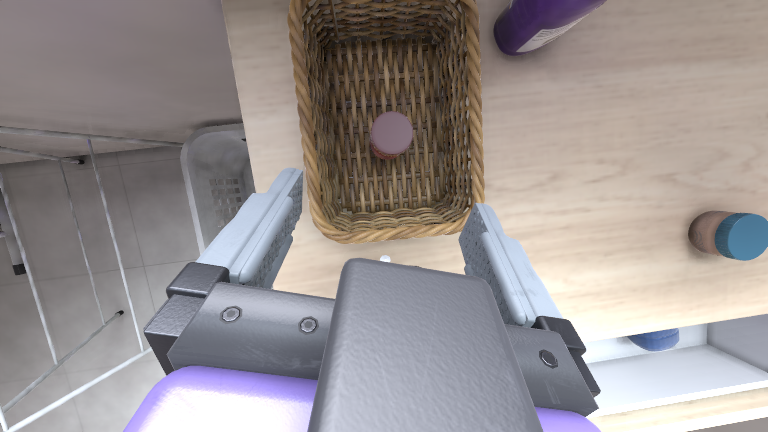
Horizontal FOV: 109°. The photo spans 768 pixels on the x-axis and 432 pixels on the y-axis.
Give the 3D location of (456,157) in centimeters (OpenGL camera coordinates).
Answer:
(7.3, 5.9, -27.9)

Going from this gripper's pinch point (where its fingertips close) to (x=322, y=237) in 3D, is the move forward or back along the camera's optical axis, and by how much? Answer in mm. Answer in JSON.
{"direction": "forward", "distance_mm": 150}

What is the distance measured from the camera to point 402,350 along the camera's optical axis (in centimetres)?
4.2

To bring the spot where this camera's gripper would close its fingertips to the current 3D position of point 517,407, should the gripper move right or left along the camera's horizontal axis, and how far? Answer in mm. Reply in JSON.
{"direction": "right", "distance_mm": 17}

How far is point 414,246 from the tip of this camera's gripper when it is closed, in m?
0.168

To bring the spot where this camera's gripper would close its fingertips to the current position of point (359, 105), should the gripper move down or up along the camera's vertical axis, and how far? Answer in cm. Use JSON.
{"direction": "up", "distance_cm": 11.0}

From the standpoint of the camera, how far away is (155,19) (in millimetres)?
326

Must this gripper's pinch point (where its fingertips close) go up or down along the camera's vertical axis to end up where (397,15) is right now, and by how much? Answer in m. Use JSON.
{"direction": "up", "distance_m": 0.179}

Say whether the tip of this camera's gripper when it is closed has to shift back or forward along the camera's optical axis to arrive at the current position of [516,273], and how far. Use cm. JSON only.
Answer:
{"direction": "back", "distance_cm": 4.8}

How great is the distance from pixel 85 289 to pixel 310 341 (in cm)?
157.8

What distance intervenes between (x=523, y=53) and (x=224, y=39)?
388 millimetres

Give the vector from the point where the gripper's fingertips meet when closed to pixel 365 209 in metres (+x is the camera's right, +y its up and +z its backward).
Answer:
(-0.022, 0.002, -0.143)

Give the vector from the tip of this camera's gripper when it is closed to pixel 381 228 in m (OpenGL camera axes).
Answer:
(-0.004, -0.017, -0.107)

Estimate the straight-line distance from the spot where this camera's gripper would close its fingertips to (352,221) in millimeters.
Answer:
128

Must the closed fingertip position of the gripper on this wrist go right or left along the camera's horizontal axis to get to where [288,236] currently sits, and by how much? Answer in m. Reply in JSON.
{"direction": "left", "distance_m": 0.048}

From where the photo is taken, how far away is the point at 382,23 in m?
0.258

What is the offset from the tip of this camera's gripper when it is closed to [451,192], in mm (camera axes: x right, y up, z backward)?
(70, 20, -135)

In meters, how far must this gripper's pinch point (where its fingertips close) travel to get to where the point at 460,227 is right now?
0.112

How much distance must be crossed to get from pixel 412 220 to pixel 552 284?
206 millimetres

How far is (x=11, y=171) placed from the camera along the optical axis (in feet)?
3.346
